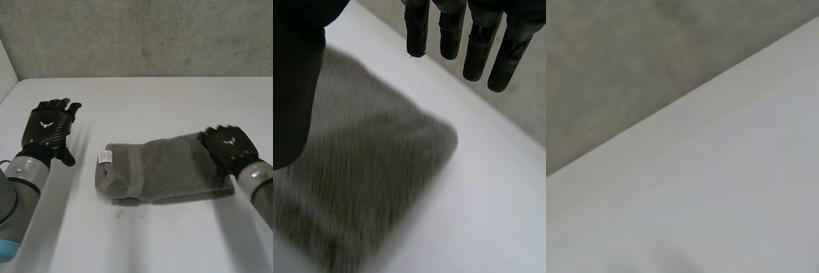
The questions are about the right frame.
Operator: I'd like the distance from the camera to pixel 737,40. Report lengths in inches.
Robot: 29.1 in.
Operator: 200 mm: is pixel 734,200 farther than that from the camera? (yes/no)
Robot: Yes.
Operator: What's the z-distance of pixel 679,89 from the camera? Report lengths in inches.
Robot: 28.4 in.
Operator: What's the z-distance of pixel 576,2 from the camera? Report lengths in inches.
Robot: 26.0 in.
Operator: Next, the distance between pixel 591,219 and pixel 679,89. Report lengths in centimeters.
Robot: 25.1 cm.
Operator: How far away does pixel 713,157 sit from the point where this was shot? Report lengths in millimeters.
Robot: 536 mm.
